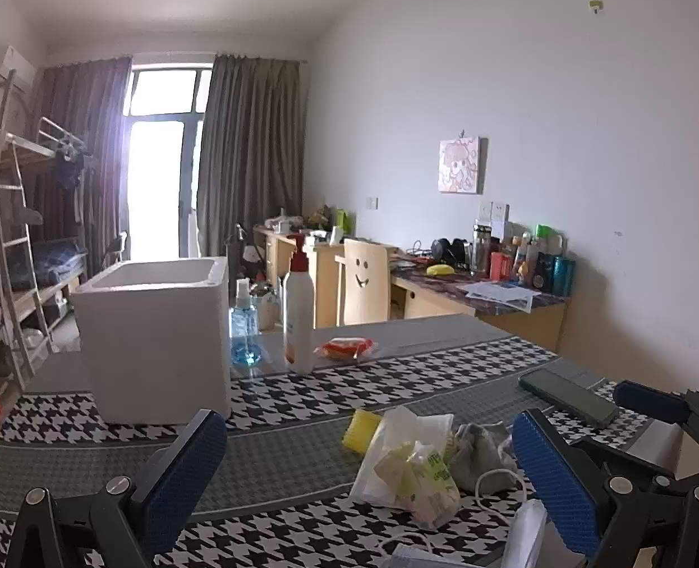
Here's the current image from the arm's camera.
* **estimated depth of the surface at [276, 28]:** 3.08m
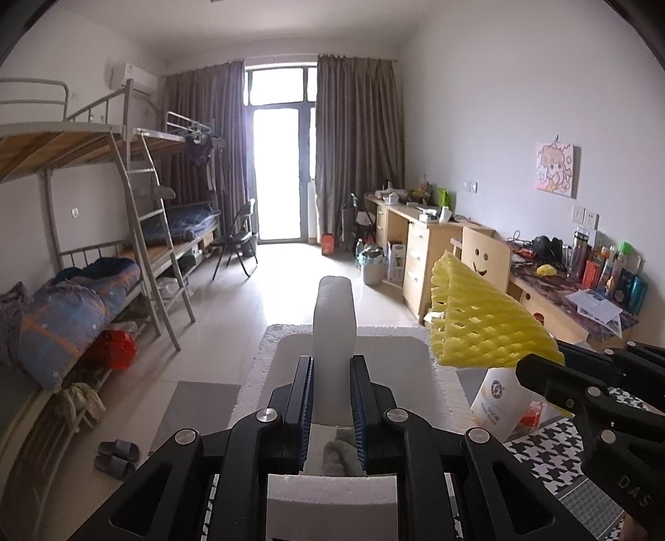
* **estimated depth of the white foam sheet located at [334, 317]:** 0.13m
